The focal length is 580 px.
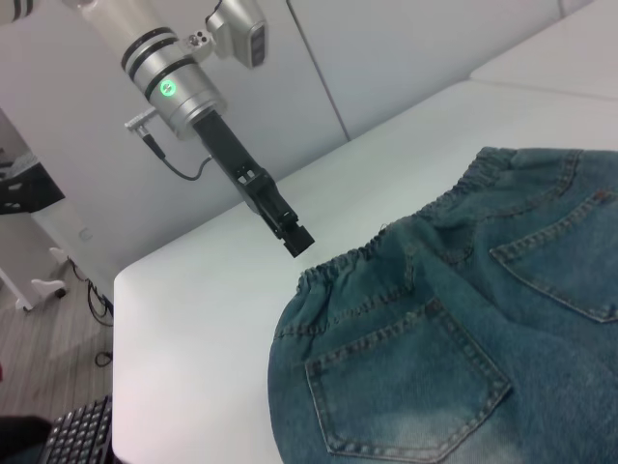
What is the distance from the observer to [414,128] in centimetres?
80.4

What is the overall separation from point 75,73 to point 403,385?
58.2cm

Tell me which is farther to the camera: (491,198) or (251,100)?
(251,100)

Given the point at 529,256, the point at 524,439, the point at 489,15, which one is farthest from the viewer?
the point at 489,15

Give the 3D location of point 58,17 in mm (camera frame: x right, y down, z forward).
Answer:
(-306, -257, 704)

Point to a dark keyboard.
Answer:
[78, 436]

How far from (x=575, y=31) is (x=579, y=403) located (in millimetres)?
698

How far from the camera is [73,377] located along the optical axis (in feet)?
6.942

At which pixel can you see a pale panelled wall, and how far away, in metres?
(406, 58), 0.851 metres

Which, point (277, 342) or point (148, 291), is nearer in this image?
point (277, 342)

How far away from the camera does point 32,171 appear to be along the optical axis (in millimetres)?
1531

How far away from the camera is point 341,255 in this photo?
550 mm

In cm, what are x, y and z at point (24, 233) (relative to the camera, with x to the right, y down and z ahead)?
(-146.8, 0.0, 298.1)

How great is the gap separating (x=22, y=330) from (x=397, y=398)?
2795 millimetres

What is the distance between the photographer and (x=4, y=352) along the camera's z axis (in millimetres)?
2619

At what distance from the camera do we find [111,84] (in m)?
0.755

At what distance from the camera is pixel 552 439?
30.4 cm

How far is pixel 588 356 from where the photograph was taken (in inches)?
13.02

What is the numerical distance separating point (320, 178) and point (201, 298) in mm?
248
